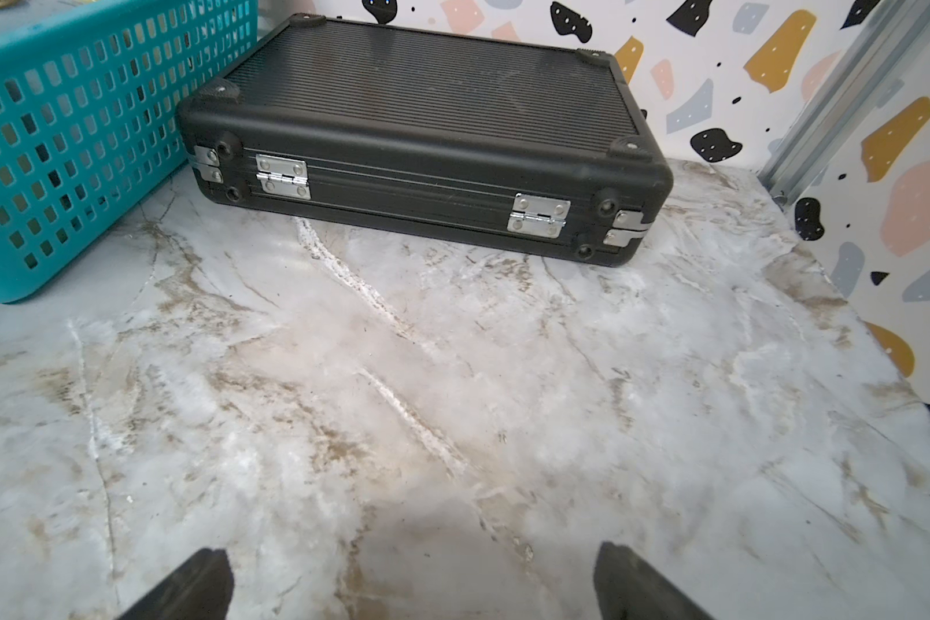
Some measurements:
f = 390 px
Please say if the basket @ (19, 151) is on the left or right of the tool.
Left
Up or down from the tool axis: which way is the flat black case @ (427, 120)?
Up
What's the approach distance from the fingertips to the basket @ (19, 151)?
~132 mm
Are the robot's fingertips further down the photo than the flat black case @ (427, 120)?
Yes
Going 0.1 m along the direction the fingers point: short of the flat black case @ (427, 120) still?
Yes
